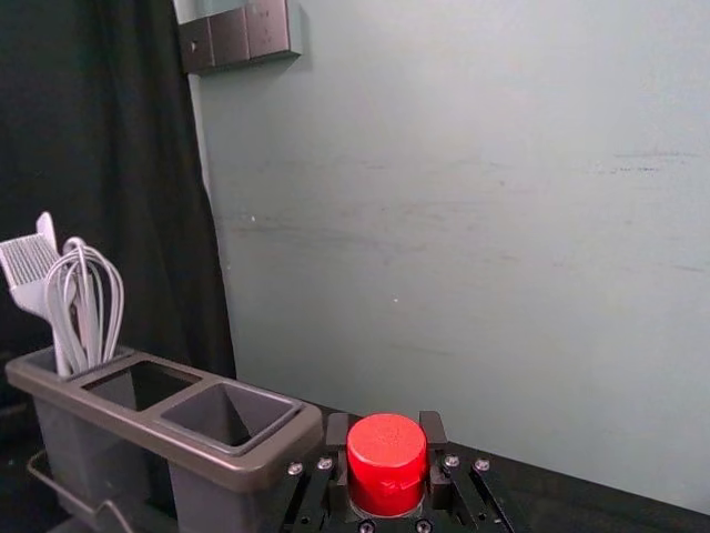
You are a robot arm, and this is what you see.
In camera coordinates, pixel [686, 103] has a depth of 52 centimetres.
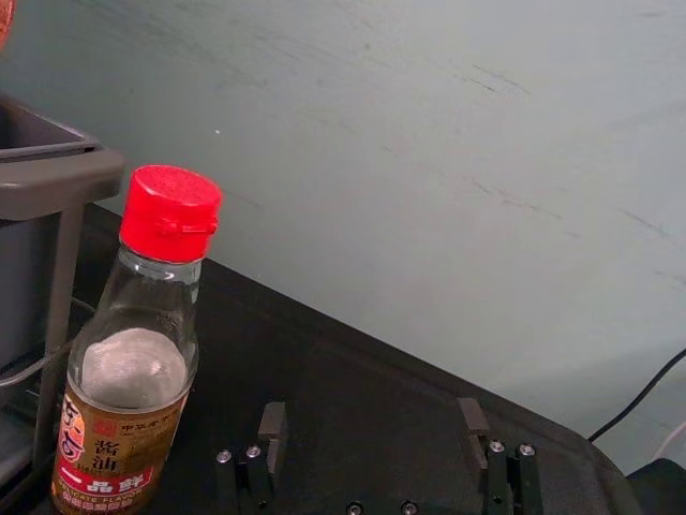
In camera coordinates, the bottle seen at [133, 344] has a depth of 15 centimetres.
